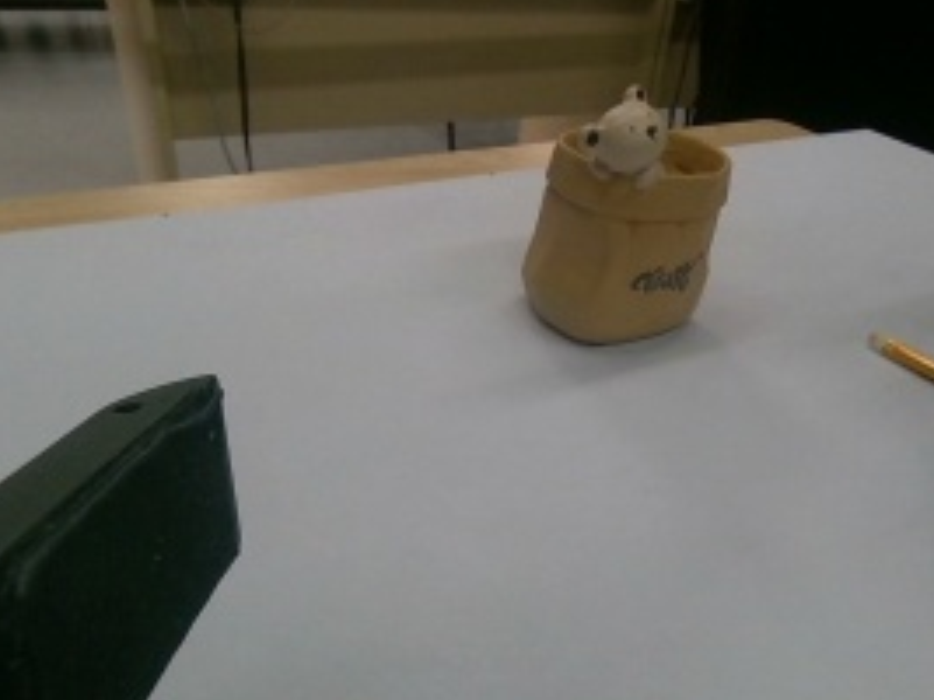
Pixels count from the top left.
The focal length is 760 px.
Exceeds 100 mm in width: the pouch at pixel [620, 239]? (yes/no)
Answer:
No.
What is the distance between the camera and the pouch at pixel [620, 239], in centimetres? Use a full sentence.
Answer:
The pouch at pixel [620, 239] sits 30.8 cm from the camera.
